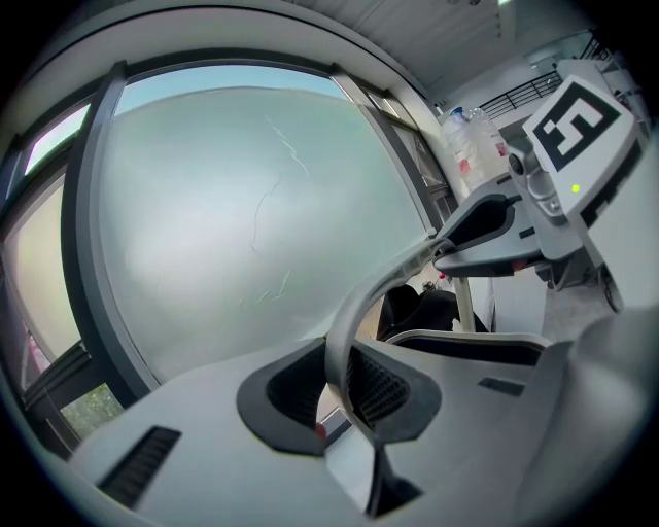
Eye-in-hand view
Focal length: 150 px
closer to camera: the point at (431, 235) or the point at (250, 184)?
point at (250, 184)
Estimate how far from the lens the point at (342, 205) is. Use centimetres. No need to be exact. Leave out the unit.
66
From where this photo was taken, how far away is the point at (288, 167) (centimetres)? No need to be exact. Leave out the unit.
56
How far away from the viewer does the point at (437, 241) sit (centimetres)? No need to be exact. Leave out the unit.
13
